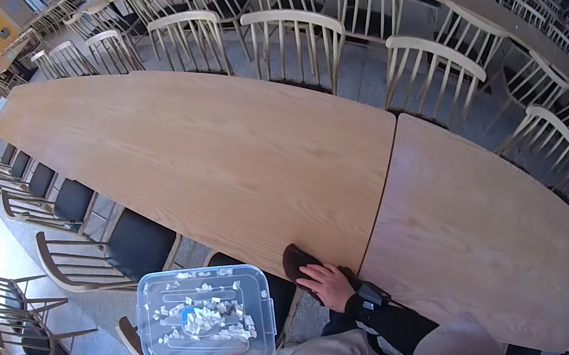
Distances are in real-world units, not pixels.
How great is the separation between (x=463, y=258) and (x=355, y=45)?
199.4 cm

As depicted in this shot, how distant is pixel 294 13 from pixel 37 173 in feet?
6.90

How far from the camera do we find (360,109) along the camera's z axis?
0.86 meters

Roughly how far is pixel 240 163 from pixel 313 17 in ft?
2.32

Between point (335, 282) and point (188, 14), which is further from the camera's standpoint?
point (188, 14)

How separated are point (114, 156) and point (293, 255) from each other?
31.50 inches

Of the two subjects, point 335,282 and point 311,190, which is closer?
point 335,282

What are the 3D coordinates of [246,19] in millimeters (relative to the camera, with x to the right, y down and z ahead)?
(-145, -722, 1013)

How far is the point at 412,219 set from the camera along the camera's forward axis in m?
0.68

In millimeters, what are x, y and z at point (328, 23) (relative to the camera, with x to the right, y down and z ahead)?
(198, -631, 922)

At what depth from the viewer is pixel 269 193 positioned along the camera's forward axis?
74.0 cm

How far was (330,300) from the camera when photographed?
1.850 feet

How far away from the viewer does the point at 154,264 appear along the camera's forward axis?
99.5 centimetres

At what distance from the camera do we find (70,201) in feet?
4.15

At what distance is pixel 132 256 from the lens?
3.352ft

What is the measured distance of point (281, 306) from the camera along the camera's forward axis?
87.8cm

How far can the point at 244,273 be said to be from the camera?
55.3 cm

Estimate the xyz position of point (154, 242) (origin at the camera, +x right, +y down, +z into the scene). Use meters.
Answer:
(-0.573, 0.280, 1.023)

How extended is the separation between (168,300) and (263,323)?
24.9 centimetres

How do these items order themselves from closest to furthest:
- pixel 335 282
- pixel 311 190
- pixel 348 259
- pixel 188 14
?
1. pixel 335 282
2. pixel 348 259
3. pixel 311 190
4. pixel 188 14

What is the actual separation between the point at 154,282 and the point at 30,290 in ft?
8.55

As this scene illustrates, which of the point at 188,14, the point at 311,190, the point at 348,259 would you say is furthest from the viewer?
the point at 188,14

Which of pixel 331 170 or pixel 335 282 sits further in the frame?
pixel 331 170
